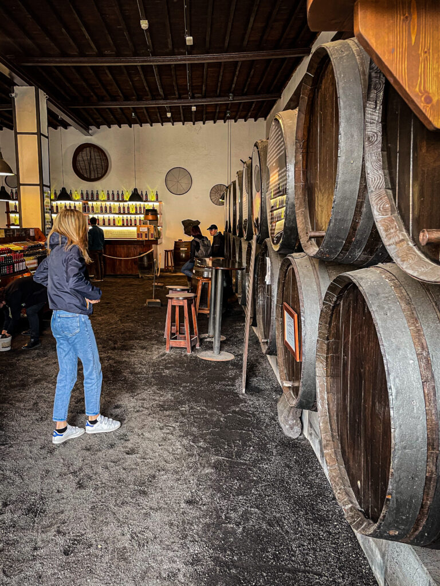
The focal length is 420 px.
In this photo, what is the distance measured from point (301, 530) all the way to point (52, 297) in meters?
1.95

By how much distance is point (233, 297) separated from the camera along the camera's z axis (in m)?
7.96

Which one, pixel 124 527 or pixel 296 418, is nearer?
pixel 124 527

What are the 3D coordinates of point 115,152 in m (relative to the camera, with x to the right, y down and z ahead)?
(-3.35, -4.51, 13.47)

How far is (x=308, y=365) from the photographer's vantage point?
1837 mm

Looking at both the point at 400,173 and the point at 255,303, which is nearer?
the point at 400,173

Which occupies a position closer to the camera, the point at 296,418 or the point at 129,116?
the point at 296,418

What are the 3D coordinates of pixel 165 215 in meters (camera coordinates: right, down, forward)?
(-1.79, -2.54, 13.75)

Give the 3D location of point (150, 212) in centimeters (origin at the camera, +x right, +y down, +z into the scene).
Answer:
(-214, -247, 1291)

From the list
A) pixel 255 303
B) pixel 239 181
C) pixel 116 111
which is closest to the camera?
pixel 255 303

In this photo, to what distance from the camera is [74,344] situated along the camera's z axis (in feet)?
8.93

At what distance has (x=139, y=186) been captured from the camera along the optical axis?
13.5m

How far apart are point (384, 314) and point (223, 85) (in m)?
10.3

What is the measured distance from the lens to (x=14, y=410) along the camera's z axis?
3180mm

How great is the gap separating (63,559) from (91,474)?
0.63m

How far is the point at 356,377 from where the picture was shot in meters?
1.32

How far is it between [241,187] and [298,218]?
3.50 meters

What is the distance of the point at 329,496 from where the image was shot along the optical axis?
2105mm

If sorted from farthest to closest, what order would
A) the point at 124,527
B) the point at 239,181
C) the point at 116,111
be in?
the point at 116,111, the point at 239,181, the point at 124,527

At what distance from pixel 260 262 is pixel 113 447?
5.65 feet

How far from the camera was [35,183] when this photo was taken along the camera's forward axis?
911 centimetres

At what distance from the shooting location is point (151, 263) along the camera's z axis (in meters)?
12.3

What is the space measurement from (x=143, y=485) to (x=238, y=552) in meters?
0.69
